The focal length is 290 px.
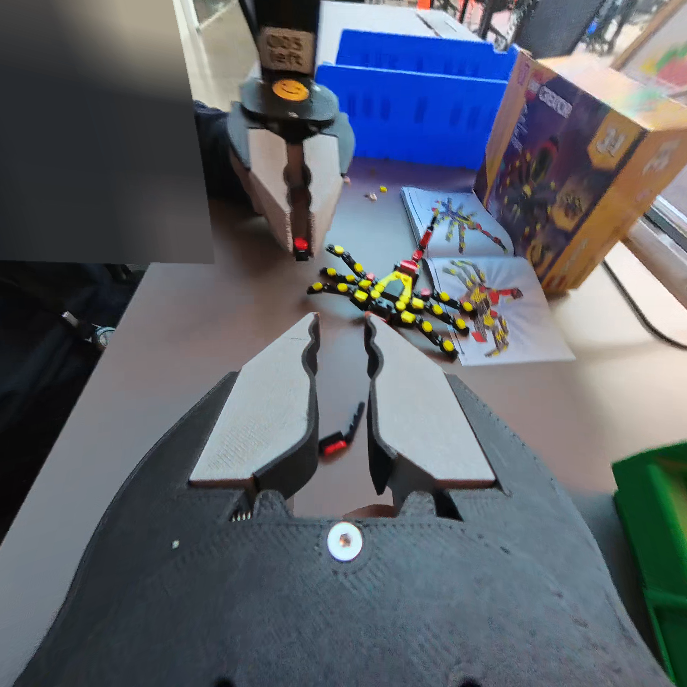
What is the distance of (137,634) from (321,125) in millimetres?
272

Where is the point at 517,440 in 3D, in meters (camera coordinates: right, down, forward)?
(0.044, 0.024, 0.072)

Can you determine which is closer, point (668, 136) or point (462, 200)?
point (668, 136)

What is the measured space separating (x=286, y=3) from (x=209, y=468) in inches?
10.55

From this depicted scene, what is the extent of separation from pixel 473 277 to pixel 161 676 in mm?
313

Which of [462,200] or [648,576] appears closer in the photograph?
[648,576]

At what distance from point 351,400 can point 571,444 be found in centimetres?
15.9

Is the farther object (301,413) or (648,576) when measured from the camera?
(648,576)

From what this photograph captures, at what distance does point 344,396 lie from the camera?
0.218 metres

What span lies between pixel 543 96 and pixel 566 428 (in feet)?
0.939

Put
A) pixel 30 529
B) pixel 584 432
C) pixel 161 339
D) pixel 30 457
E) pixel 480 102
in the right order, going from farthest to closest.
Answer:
pixel 480 102 > pixel 30 457 > pixel 161 339 > pixel 584 432 > pixel 30 529

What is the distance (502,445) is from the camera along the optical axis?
72 mm

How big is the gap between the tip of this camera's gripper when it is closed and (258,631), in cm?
12.5

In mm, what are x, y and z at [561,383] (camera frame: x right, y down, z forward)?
(176, 33, 234)

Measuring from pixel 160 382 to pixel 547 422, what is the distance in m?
0.291

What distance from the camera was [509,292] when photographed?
0.917 feet

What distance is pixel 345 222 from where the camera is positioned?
346 mm

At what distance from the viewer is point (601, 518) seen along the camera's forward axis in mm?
180

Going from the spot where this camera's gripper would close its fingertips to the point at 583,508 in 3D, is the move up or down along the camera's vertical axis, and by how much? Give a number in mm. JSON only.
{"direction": "down", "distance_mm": 118}

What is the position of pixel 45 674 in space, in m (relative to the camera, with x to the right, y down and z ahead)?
(-0.041, 0.045, 0.039)

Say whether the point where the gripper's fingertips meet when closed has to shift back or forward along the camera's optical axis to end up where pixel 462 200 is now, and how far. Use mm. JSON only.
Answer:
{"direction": "forward", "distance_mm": 225}

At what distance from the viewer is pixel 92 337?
0.957 ft

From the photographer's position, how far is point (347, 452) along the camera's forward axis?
0.640 ft

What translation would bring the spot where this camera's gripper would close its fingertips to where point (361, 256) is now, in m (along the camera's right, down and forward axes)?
(0.020, -0.080, 0.159)

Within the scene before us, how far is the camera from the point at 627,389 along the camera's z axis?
0.233 metres

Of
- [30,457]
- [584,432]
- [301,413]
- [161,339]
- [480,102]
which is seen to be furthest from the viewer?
[480,102]

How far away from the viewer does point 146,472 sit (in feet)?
0.211
